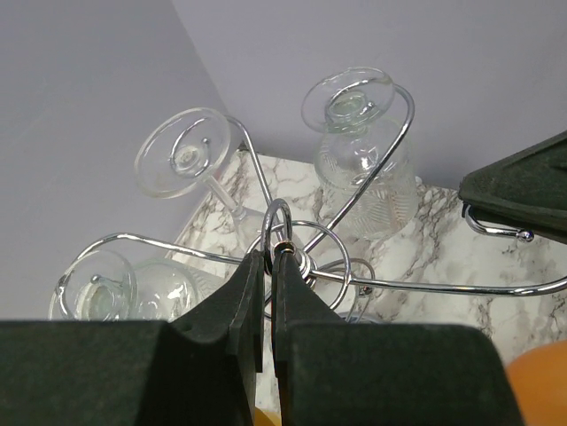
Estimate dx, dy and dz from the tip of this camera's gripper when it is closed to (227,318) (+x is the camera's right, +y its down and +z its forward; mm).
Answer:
(-7, 4, -70)

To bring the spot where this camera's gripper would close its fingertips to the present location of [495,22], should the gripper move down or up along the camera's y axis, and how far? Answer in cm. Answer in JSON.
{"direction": "up", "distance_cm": 22.3}

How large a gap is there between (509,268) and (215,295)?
1.570 feet

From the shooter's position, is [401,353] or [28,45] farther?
[28,45]

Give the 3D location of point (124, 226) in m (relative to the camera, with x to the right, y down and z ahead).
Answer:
(-0.261, 0.015, 0.557)

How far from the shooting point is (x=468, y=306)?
0.442 metres

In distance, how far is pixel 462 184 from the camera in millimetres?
160

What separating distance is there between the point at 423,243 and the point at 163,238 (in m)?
0.442

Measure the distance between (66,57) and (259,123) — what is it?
0.343 meters

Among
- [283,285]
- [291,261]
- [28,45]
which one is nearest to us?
[283,285]

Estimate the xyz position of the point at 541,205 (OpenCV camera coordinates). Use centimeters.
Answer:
(10.4, -0.5, 13.9)

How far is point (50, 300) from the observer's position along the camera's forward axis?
48.1 centimetres

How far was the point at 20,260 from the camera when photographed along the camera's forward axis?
0.438 m

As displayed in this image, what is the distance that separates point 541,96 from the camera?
40.0cm

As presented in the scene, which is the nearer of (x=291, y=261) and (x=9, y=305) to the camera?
(x=291, y=261)

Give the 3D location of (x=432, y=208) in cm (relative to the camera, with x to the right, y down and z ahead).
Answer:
(22.6, -1.4, 53.4)

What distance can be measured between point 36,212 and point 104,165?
108 mm

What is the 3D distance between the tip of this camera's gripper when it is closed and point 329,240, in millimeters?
414

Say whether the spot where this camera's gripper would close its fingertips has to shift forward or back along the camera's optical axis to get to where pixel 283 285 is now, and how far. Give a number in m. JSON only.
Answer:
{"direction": "back", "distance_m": 0.046}

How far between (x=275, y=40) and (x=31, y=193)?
38.7 centimetres

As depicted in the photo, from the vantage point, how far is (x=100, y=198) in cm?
51.1

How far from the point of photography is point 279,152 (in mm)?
741

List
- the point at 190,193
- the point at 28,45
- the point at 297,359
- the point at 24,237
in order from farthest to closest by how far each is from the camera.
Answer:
1. the point at 190,193
2. the point at 24,237
3. the point at 28,45
4. the point at 297,359

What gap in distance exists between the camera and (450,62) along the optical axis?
0.417m

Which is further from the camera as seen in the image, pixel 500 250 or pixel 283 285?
pixel 500 250

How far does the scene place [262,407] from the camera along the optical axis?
0.445 meters

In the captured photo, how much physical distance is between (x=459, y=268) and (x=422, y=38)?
0.298m
